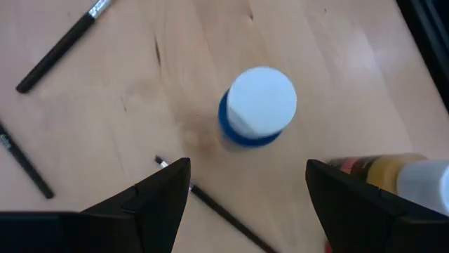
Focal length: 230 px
<question>How long is a straight line from the fingertips to the brushes at x=21, y=161?</question>
<answer>17.2 centimetres.</answer>
